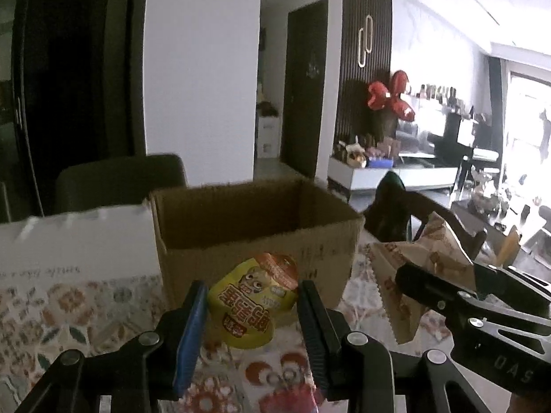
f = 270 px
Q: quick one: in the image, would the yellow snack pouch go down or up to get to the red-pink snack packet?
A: down
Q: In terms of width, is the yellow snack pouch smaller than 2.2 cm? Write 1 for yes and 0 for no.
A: 0
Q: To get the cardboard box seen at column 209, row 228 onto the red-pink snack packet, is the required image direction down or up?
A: down
